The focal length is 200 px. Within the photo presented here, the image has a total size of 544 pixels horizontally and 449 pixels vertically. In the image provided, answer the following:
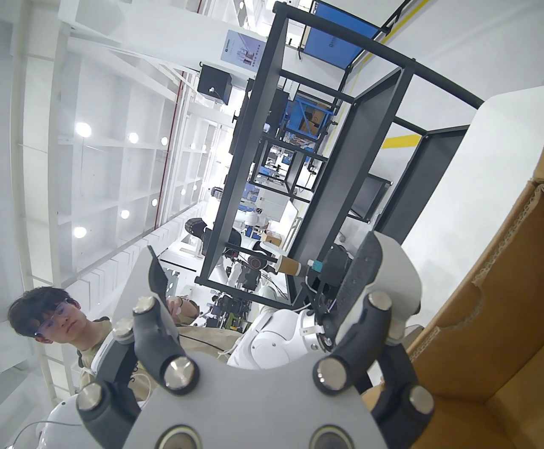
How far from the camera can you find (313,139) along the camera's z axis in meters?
2.79

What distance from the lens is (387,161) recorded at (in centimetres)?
167.0

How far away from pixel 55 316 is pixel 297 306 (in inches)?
32.07

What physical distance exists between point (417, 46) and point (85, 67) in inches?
169.27

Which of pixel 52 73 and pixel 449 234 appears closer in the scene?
pixel 449 234

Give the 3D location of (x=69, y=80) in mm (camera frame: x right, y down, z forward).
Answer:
(-2824, -2164, 2637)

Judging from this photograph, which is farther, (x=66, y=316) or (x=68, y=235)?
(x=68, y=235)

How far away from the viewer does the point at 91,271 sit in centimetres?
403.0

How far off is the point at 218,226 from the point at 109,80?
4.40m

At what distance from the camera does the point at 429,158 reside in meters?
0.76

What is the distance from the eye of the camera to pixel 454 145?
25.92 inches

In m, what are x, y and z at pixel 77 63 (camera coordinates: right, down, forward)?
(-2.732, -2.431, 2.654)

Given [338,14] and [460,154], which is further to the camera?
[338,14]

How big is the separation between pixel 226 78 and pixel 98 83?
2130 mm

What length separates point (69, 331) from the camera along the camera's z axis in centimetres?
67.3

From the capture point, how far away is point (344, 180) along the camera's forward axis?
24.33 inches

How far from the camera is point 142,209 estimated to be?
5.02 meters

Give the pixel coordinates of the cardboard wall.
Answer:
[488,323]
